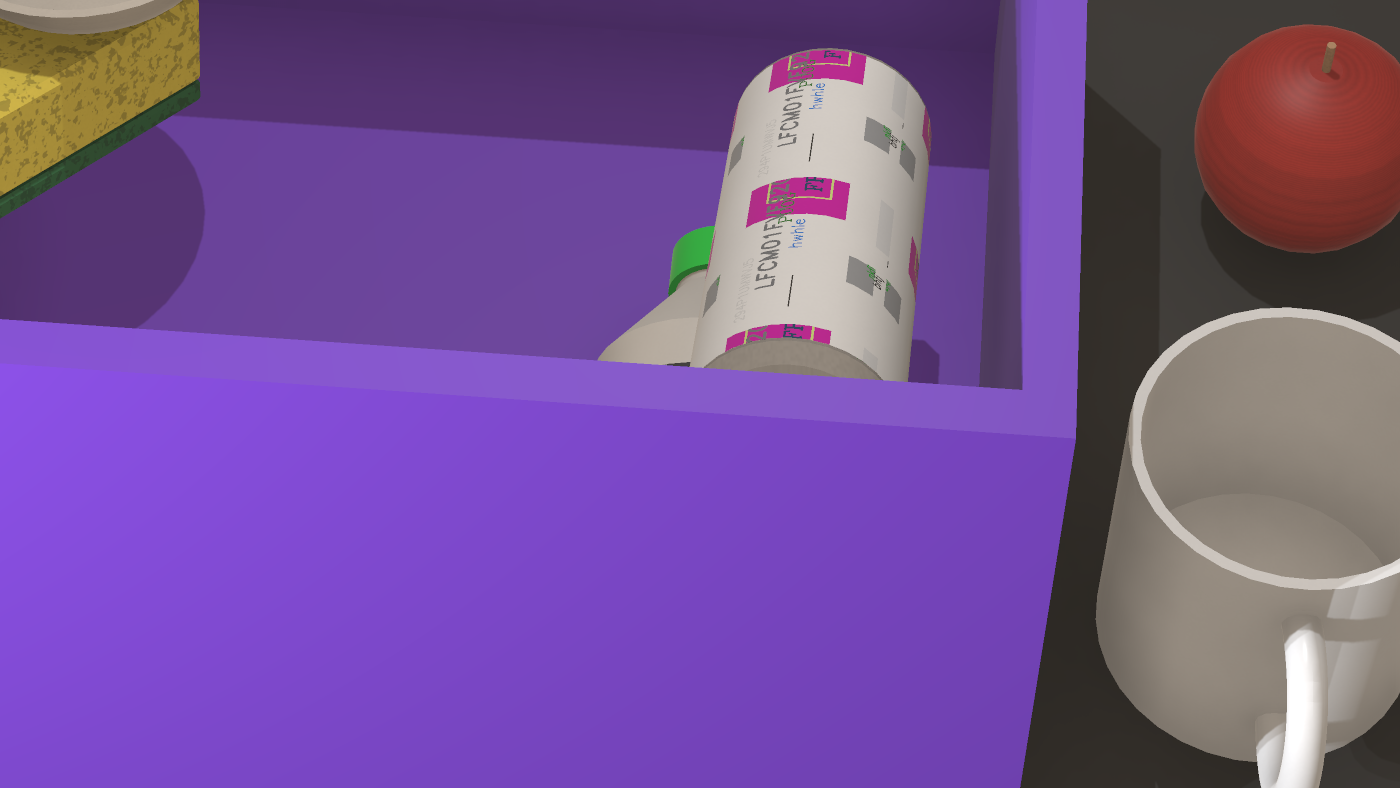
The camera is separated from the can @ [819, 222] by 82.2 cm.
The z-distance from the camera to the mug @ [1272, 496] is 91.3 cm.
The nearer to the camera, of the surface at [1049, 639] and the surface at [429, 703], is the surface at [429, 703].
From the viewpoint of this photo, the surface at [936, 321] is 94.9 cm away.
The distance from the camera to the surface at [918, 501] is 68.6 cm.
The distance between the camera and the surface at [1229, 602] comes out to 81.5 cm.
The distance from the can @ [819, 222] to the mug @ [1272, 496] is 17.1 cm.
